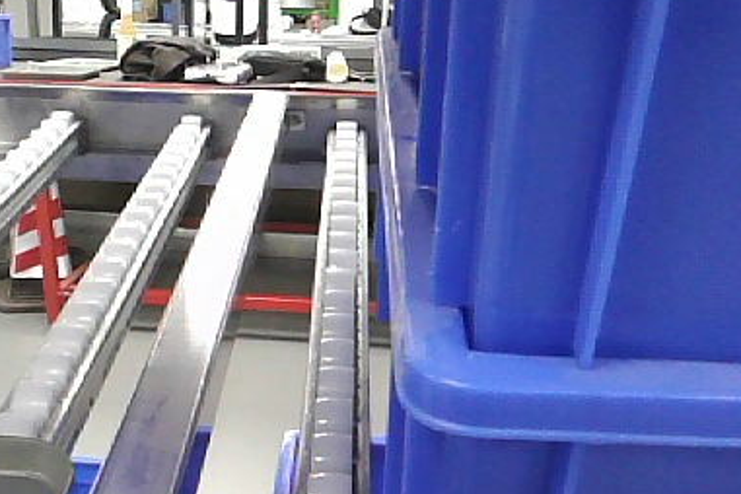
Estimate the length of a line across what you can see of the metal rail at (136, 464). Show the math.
Actual span ≈ 3.3 cm
Endpoints: (110, 454), (180, 483)
Span in pixels = √((180 − 110)² + (483 − 454)²) = 76 px
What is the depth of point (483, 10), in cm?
24.8
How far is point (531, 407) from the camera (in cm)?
23.2
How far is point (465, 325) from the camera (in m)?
0.267
